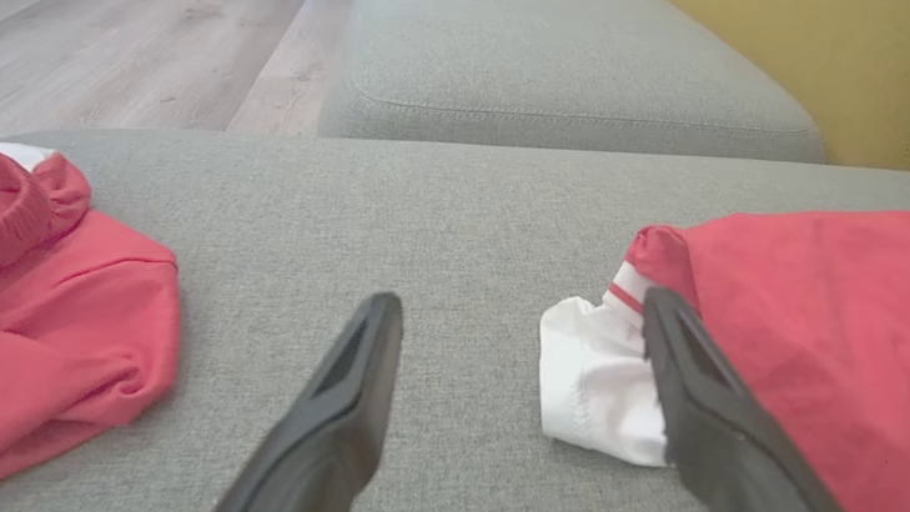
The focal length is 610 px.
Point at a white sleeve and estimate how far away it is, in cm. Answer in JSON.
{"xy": [599, 393], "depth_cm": 22.0}
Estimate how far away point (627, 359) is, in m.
0.230
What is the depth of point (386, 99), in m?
0.595
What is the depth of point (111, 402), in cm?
19.6
